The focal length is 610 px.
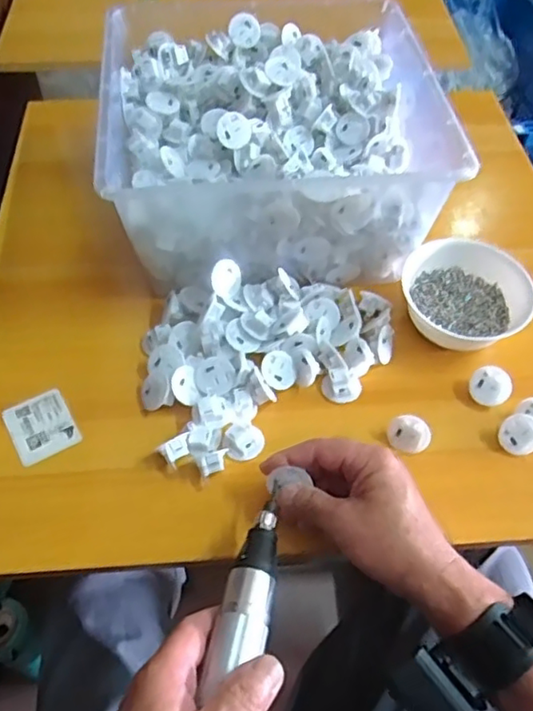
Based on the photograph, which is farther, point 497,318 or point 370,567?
point 497,318

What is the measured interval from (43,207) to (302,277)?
295 mm

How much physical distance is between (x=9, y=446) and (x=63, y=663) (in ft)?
0.68

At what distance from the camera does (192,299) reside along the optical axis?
1.824ft

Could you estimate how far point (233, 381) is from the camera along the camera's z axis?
0.51 metres

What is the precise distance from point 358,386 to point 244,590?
209 mm

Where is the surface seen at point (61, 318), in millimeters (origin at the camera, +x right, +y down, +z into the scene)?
(-197, -35, 584)

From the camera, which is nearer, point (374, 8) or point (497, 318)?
point (497, 318)

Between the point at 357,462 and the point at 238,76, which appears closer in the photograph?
the point at 357,462

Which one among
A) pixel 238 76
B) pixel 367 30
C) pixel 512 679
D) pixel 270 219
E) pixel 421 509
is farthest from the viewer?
pixel 367 30

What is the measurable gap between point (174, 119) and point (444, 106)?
25.1 cm

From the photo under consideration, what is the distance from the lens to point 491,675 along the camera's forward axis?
0.36 meters

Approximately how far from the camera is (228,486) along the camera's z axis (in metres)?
0.47

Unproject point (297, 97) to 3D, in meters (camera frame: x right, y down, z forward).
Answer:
(0.030, -0.252, 0.604)

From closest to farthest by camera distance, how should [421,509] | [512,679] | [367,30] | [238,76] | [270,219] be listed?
[512,679] → [421,509] → [270,219] → [238,76] → [367,30]

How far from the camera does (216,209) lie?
1.743 ft

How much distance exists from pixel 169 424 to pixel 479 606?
0.27 m

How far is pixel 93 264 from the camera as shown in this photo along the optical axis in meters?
0.62

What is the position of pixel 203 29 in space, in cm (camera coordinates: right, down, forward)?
(-6.5, -33.4, 63.4)

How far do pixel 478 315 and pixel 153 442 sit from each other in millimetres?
311

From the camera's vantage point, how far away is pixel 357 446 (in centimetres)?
41.8

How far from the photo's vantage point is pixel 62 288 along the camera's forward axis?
0.61 m

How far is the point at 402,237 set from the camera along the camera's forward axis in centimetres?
55.7
